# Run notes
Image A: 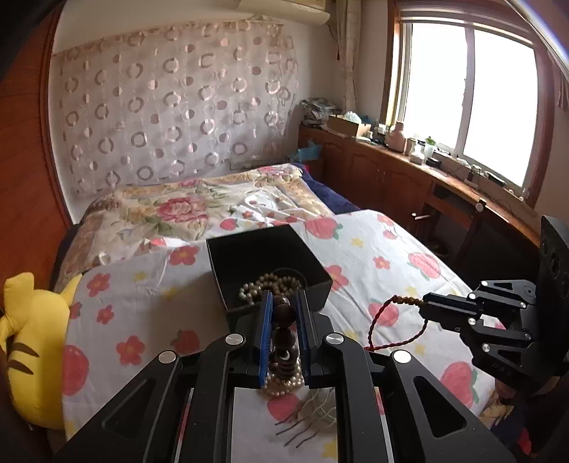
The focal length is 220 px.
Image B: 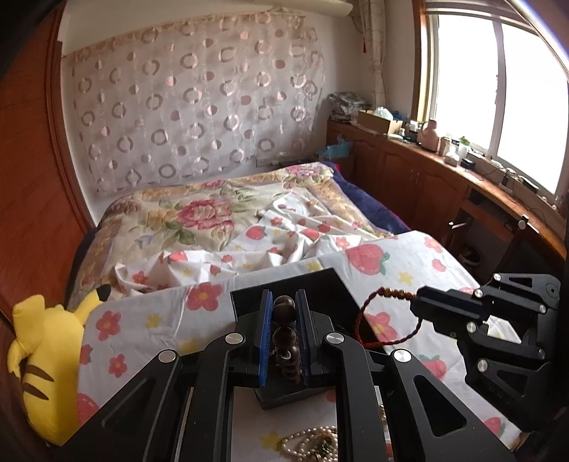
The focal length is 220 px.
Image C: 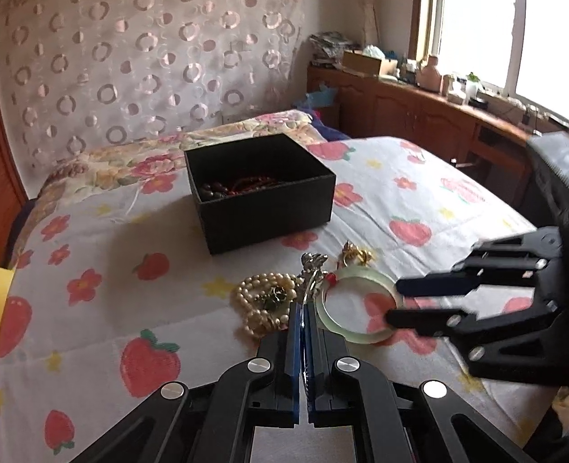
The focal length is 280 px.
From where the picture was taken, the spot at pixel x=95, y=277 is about 224 mm away.
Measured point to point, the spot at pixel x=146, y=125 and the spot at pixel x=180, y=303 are 2008 mm apart.
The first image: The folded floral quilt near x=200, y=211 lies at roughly 986 mm from the camera.
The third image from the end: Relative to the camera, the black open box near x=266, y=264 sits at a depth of 341 mm.
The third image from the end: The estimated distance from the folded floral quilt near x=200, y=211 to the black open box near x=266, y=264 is 768 mm.
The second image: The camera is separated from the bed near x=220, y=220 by 924 mm.
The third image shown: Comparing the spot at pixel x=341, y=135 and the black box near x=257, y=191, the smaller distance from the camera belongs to the black box near x=257, y=191.
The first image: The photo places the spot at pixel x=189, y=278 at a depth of 307 mm.
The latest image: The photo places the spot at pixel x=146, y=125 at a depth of 1765 mm.
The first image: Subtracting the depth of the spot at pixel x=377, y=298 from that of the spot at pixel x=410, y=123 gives 1233 mm.
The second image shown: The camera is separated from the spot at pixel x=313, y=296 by 264 mm.
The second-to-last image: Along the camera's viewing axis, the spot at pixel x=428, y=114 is 1375 mm out.
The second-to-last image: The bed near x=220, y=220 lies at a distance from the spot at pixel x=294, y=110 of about 1454 mm.
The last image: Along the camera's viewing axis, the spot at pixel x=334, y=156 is 423 mm out.
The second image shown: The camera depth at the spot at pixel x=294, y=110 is 1758 mm.
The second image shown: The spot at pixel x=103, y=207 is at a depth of 1545 mm.
